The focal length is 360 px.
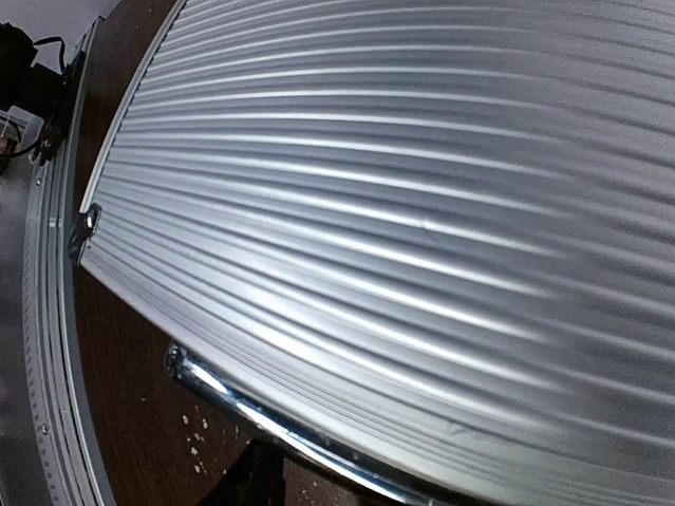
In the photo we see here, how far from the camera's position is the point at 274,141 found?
0.214 feet

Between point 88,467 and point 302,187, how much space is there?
0.258 meters

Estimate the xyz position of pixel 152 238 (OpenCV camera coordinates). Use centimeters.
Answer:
(-4.2, -0.3, 7.4)

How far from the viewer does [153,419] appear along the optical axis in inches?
5.91

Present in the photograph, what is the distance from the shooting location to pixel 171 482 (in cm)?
13.8

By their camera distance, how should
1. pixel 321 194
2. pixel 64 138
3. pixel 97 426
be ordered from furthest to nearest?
pixel 64 138, pixel 97 426, pixel 321 194

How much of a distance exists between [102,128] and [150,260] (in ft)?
0.881

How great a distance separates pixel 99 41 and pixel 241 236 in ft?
1.728

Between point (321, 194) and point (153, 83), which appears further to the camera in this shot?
point (153, 83)

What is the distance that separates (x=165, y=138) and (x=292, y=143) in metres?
0.041

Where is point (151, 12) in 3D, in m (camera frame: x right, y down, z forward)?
(-0.198, -0.253, 0.284)

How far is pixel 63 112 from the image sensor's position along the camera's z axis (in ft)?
1.033

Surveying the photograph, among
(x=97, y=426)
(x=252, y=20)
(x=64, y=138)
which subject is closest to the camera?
(x=252, y=20)

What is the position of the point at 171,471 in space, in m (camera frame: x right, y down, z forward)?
(-0.081, 0.106, 0.139)

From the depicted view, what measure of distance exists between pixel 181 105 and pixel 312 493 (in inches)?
5.07

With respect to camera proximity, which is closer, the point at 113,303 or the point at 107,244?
the point at 107,244

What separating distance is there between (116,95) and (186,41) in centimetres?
23.7

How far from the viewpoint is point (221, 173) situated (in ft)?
0.229

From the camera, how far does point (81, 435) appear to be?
0.601 feet

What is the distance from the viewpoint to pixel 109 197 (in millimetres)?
87

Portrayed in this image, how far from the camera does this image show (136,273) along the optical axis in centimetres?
7.3

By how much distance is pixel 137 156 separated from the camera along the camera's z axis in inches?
3.35

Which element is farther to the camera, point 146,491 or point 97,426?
point 97,426
